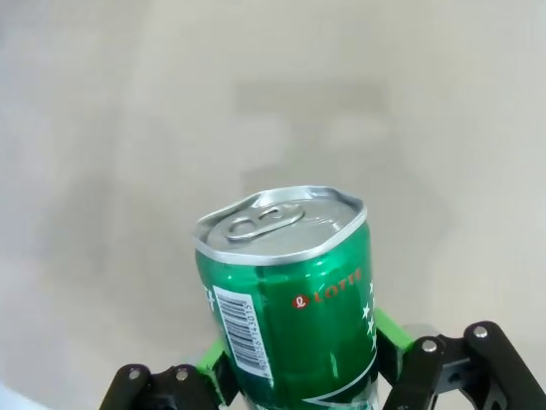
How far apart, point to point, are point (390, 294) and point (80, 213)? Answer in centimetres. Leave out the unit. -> 19.7
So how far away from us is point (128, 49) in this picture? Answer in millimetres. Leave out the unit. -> 178
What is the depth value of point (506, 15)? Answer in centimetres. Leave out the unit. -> 16.6
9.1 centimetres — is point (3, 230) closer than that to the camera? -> No
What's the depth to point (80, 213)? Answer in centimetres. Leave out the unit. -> 20.1
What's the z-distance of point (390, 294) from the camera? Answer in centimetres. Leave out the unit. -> 20.9
